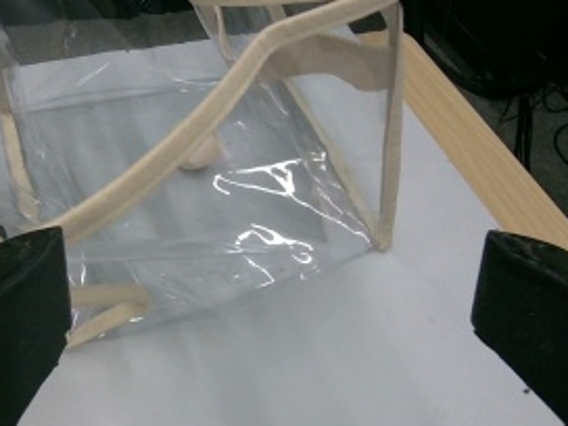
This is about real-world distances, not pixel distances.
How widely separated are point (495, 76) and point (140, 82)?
1.426m

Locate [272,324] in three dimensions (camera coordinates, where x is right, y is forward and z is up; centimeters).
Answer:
(-0.8, 30.7, -7.6)

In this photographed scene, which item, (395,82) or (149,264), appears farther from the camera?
(149,264)

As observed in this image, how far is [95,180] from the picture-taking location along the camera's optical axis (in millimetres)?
334

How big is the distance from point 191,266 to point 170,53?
221 millimetres

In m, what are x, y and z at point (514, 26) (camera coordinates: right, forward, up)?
(0.663, 1.402, 0.542)

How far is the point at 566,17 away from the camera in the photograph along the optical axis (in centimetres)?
134.3

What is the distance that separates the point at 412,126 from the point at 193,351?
0.297 m

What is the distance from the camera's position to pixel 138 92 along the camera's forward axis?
1.278 feet

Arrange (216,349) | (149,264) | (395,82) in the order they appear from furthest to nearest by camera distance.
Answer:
(149,264) > (216,349) > (395,82)

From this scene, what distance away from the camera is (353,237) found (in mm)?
362

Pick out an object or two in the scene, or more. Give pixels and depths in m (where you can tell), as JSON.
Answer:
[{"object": "ball", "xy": [203, 157]}, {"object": "bag", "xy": [209, 199], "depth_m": 0.350}]

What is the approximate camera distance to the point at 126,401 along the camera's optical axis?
0.258 metres

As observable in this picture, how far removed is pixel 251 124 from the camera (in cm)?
40.2

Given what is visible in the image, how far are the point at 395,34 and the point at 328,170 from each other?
0.596 ft

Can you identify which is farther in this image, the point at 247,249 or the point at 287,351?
the point at 247,249

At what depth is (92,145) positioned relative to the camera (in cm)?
35.0

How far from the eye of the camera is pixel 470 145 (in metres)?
0.481
